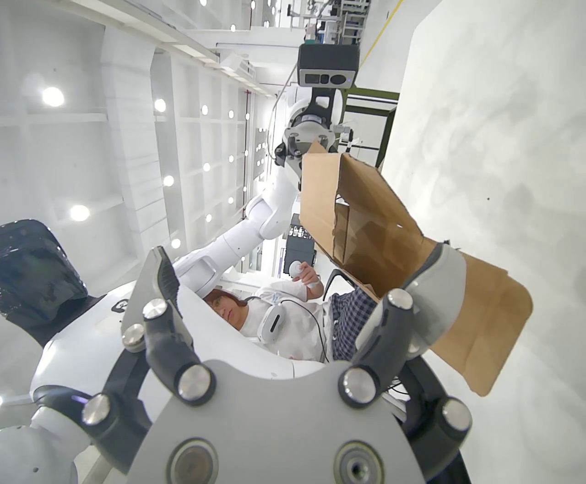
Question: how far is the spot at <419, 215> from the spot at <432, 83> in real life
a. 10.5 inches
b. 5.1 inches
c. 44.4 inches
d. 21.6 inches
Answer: a.

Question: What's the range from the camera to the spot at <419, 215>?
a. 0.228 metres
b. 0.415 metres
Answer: b.

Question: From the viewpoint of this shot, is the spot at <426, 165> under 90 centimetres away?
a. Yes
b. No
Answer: a.

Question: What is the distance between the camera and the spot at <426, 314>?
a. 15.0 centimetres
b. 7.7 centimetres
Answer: b.

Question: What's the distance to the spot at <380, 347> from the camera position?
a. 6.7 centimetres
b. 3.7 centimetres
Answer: a.

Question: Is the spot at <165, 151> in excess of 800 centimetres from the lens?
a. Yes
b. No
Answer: b.

